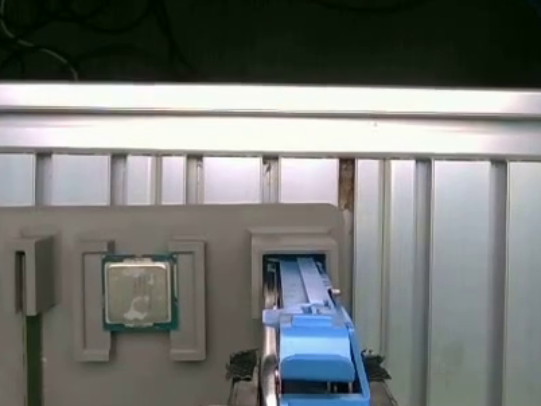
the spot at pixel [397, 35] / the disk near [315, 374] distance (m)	1.065
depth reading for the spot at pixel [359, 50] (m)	1.088
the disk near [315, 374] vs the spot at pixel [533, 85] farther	spot at pixel [533, 85]
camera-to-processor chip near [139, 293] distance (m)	0.262
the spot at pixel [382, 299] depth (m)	0.284
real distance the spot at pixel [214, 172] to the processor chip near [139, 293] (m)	0.071
